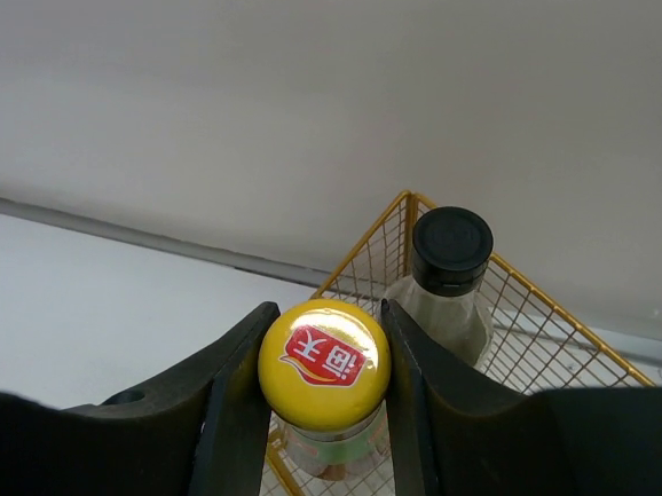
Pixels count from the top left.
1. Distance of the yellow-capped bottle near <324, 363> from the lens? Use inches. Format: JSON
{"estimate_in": 4.2}
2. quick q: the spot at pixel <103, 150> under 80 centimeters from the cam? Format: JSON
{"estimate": true}
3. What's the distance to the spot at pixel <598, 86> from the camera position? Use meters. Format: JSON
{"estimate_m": 0.259}
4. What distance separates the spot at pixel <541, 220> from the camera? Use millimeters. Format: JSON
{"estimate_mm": 362}
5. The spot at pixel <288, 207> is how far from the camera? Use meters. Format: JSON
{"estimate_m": 0.456}
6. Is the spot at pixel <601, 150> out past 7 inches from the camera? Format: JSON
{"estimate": true}
